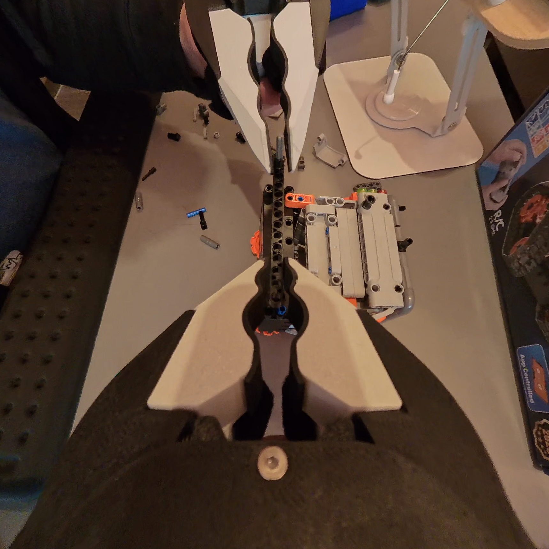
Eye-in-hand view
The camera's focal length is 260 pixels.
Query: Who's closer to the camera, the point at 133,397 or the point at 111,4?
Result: The point at 133,397
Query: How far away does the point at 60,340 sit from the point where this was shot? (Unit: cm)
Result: 24.8 cm
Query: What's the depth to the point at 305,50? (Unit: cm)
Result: 17.4 cm
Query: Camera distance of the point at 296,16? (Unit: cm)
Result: 17.4 cm
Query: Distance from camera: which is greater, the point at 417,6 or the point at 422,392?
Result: The point at 417,6
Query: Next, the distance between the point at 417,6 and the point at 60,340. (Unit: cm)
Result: 73.2 cm
